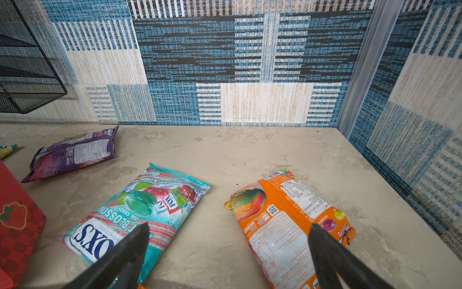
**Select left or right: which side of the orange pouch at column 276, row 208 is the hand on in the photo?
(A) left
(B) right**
(A) left

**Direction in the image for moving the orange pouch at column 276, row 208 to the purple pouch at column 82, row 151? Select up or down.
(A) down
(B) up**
(B) up

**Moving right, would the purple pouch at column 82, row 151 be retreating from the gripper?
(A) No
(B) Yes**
(A) No

